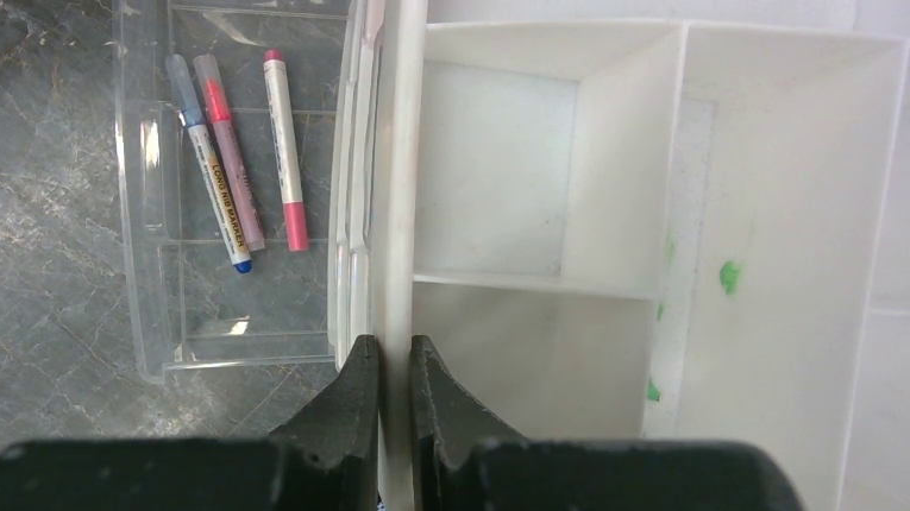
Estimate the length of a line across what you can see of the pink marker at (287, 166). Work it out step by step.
Real size ≈ 12.4 cm
Edges: (272, 49), (299, 250)
Size in the image = √((299 - 272)² + (250 - 49)²) = 203 px
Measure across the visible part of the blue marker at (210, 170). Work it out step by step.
Real size ≈ 13.8 cm
Edges: (170, 55), (246, 272)
Size in the image = √((246 - 170)² + (272 - 55)²) = 230 px
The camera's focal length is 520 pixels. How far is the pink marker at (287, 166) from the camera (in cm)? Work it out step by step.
Distance from the camera = focal length × real size / size in the image = 520 × 12.4 / 203 = 31.8 cm
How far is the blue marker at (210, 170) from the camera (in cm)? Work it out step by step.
Distance from the camera = focal length × real size / size in the image = 520 × 13.8 / 230 = 31.2 cm
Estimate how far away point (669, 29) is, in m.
0.130
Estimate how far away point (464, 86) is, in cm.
15.7
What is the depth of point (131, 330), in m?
0.327
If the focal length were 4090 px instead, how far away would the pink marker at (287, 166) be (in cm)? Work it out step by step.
Distance from the camera = focal length × real size / size in the image = 4090 × 12.4 / 203 = 249.8 cm
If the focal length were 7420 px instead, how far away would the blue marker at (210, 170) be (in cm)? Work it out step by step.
Distance from the camera = focal length × real size / size in the image = 7420 × 13.8 / 230 = 445.2 cm
